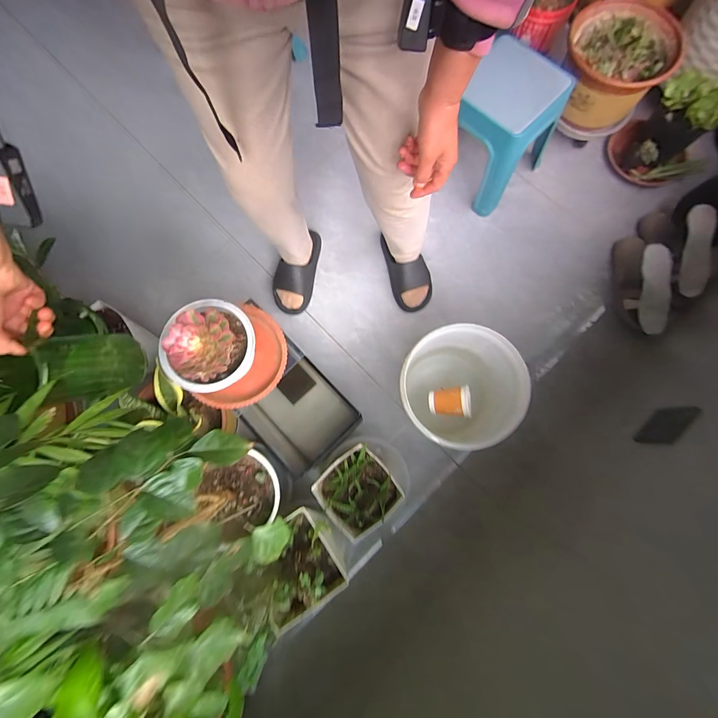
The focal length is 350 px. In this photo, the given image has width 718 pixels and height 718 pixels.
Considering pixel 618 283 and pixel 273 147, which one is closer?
pixel 273 147

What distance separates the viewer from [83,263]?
41.12 inches

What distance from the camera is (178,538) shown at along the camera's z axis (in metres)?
0.352

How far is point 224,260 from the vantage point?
1.122m

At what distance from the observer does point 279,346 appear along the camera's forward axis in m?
0.789

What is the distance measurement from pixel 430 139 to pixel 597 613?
1092 mm

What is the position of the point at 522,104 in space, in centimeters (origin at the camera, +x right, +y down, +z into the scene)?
(42.2, -65.7, 89.7)

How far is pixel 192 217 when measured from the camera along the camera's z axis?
3.769ft

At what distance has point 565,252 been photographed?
107.4cm

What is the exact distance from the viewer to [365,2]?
15.97 inches

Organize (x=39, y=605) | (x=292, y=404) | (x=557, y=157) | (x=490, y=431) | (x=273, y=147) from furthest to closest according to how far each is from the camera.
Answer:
(x=557, y=157), (x=292, y=404), (x=490, y=431), (x=273, y=147), (x=39, y=605)

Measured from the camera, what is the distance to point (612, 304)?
1.066m

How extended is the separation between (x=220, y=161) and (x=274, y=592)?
0.744 m

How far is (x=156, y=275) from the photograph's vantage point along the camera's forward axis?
43.65 inches

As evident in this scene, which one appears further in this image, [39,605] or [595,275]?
[595,275]

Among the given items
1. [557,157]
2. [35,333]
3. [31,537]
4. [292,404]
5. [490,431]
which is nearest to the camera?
[31,537]

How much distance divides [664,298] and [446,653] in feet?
3.519

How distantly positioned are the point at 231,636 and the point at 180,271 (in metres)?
1.074

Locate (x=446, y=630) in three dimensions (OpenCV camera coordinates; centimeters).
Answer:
(21.0, 65.4, 83.7)

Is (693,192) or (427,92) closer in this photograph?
(427,92)

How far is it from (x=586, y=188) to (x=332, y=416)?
44.04 inches

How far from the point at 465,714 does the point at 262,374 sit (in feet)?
2.781

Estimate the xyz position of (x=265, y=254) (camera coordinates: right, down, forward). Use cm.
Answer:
(-29.1, -32.5, 108.0)
